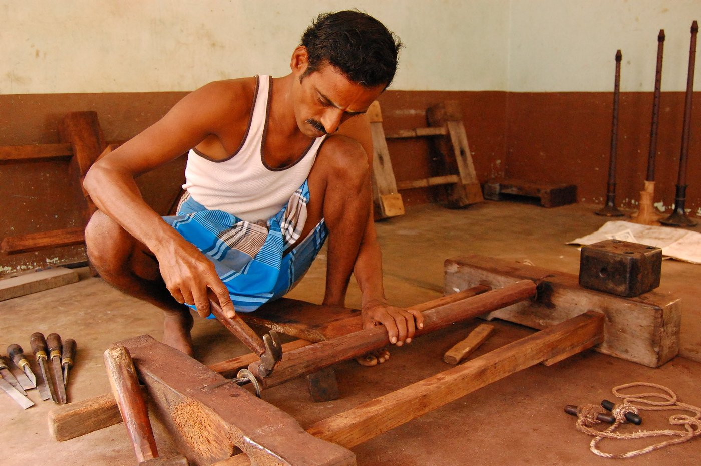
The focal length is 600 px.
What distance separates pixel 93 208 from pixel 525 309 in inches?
87.3

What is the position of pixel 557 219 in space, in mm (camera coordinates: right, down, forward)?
(1538, -102, 4461)

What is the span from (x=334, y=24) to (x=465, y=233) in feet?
8.41

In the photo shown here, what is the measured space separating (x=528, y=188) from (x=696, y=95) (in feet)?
4.53

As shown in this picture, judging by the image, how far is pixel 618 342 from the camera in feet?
6.15

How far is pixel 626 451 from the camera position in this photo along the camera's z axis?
1.41m

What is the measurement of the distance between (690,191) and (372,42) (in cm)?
373

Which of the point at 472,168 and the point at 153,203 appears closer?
the point at 153,203

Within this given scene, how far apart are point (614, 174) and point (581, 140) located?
1.74 ft

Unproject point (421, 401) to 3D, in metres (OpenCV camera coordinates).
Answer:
(0.15, 0.36, 1.29)

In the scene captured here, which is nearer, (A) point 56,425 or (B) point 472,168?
(A) point 56,425

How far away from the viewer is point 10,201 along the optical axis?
317 centimetres

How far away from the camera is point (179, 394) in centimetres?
117

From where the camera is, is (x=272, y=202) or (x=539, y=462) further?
(x=272, y=202)

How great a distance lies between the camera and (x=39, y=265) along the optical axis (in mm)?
3287

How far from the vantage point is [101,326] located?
2344 mm

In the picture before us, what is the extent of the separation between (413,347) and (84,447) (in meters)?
1.06

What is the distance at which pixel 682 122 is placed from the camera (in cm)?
441

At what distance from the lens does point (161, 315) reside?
2.43m

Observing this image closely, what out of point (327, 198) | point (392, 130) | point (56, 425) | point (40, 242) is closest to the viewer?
point (56, 425)

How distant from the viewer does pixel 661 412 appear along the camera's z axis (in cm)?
160

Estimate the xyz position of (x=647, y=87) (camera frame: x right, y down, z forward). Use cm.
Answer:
(227, -111, 459)

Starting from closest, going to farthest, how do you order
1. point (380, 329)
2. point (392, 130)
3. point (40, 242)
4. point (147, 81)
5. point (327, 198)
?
point (380, 329)
point (327, 198)
point (40, 242)
point (147, 81)
point (392, 130)
